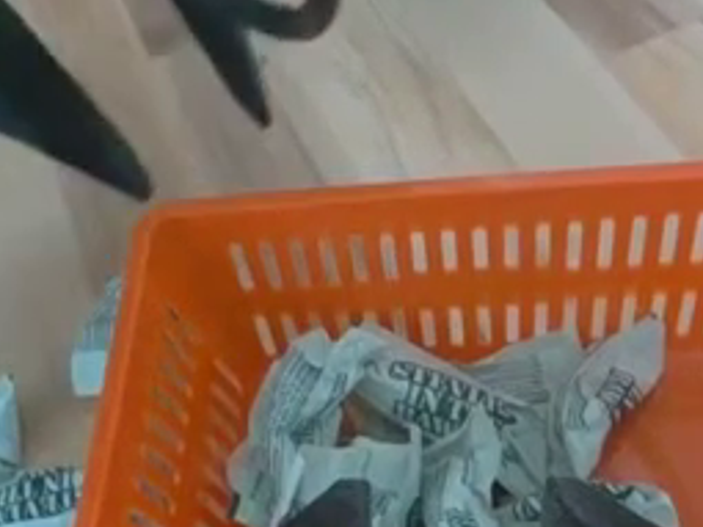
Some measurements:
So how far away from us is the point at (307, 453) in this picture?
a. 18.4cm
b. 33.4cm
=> a.
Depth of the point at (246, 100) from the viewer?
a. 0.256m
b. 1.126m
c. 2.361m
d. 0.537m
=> a.
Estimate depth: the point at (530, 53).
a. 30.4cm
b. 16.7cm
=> a.
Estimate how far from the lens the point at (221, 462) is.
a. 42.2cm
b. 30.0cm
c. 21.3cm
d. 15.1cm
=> c.
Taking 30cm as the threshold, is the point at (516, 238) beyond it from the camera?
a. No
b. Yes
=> a.
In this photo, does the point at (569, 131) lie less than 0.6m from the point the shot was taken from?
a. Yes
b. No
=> a.
